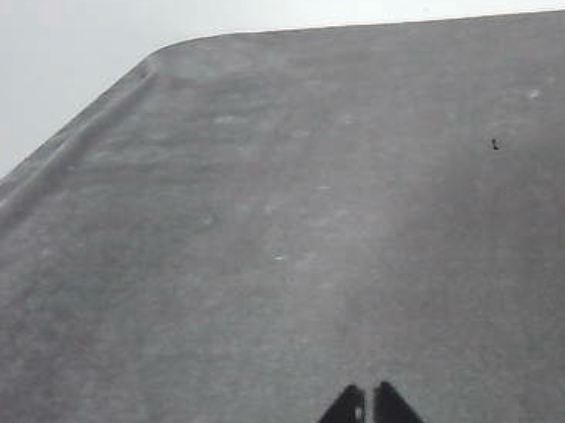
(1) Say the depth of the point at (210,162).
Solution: 0.514 m
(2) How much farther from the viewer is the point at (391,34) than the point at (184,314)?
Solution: 0.353 m
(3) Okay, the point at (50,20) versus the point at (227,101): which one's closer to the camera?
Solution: the point at (227,101)
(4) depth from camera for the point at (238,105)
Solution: 0.609 m
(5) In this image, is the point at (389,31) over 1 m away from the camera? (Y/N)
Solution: N
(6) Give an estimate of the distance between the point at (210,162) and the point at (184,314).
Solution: 0.175 m
